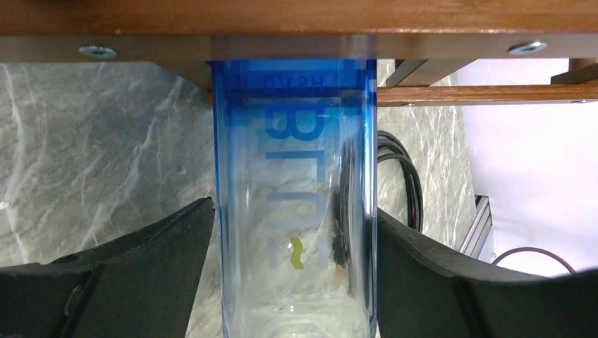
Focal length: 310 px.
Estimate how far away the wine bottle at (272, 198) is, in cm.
11.2
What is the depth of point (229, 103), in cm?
10.5
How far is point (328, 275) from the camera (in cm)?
11.1
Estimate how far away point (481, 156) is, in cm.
55.4
